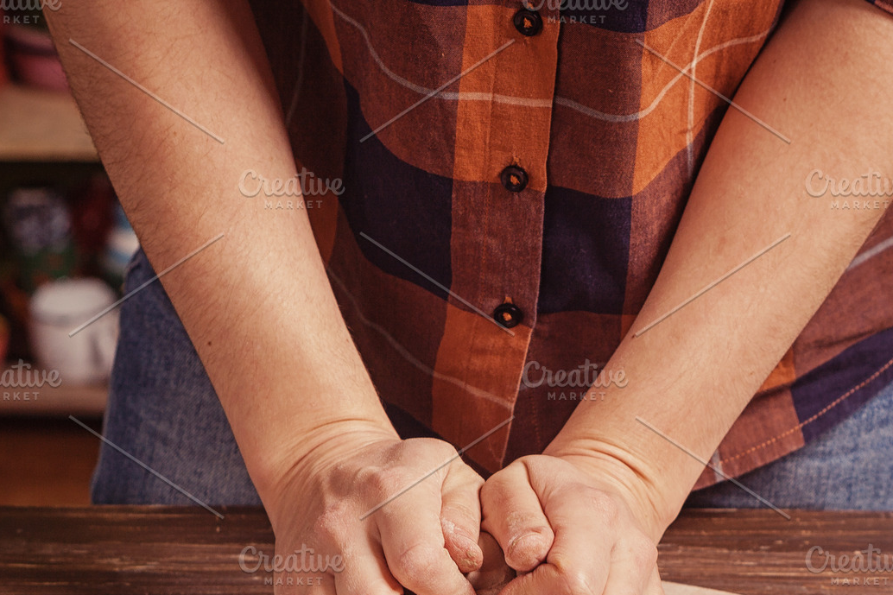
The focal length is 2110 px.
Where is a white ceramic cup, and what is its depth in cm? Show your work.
Pixel: (74, 329)
Edges: (66, 279), (84, 383)
Size in pixels = √((84 - 66)² + (383 - 279)²) = 106 px
Real size ≈ 10.1 cm
Depth = focal length × real size / size in pixels = 2110 × 10.1 / 106 = 201.0 cm
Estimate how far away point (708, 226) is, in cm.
119.2
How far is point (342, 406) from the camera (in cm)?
117.4
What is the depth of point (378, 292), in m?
1.26
